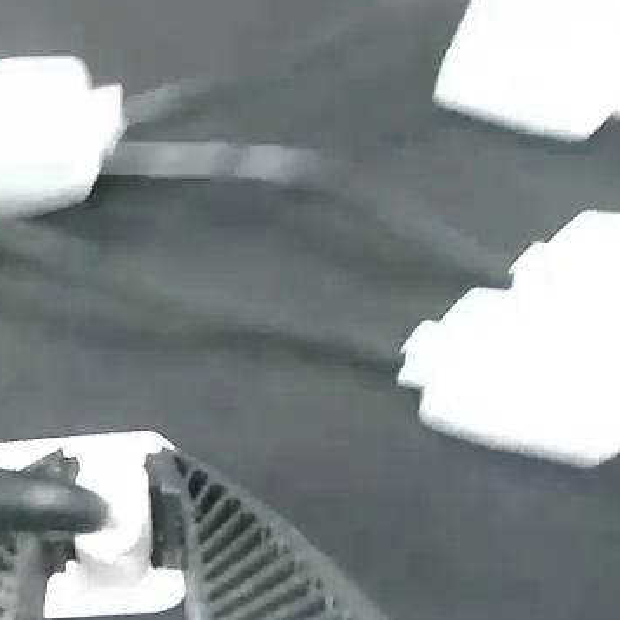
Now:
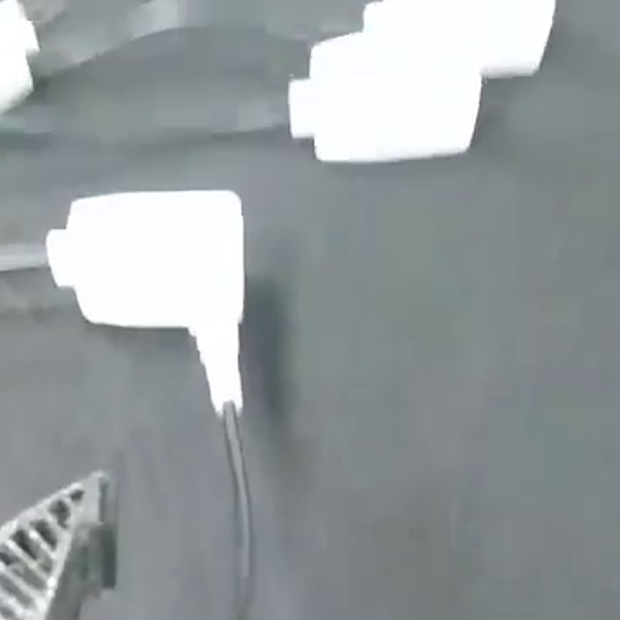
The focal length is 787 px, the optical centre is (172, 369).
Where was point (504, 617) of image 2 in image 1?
out of view
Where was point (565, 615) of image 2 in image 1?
out of view
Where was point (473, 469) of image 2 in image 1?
out of view
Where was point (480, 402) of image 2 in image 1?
out of view
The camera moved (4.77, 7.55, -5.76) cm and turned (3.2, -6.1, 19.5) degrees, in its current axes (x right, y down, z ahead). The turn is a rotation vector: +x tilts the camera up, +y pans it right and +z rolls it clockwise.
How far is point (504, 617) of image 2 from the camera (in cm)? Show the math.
Same point in image 1: out of view, so can't triangulate
Depth by eye ≈ 18.3 cm
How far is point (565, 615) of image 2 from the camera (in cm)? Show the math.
Same point in image 1: out of view, so can't triangulate
Depth by eye ≈ 18.1 cm
